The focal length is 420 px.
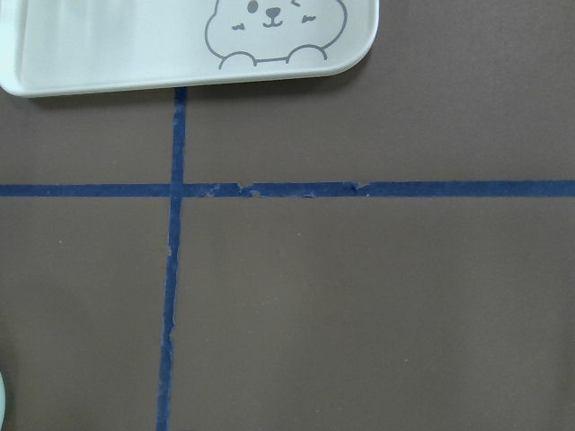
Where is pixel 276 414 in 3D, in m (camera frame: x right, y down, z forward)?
(-0.008, 0.133, 0.275)

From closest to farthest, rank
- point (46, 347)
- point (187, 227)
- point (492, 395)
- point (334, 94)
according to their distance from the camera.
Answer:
point (492, 395) < point (334, 94) < point (187, 227) < point (46, 347)

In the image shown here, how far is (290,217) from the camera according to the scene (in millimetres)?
283

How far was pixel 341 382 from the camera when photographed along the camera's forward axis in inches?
10.47

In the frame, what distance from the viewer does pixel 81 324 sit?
1.043 feet

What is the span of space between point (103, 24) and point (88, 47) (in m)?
0.02

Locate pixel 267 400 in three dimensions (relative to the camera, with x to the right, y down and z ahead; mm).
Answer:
(-14, 125, 277)

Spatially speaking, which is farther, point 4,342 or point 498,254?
point 4,342

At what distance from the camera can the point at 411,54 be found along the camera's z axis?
0.27 m

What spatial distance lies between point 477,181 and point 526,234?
41 millimetres

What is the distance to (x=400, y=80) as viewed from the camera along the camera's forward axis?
0.27 m

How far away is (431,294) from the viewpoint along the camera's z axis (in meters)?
0.26

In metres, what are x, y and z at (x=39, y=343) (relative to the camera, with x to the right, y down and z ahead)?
(-0.197, 0.102, 0.327)

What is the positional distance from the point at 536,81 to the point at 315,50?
139 mm

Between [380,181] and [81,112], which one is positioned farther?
[81,112]

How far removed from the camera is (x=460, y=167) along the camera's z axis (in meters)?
0.26

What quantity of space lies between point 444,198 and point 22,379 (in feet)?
1.14

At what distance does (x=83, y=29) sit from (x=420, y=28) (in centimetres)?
26.4

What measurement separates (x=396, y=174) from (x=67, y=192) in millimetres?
254

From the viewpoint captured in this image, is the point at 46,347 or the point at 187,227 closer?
the point at 187,227

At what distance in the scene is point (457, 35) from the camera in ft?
0.87

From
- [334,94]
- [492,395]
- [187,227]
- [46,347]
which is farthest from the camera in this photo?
[46,347]

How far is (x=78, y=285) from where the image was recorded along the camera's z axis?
12.66 inches
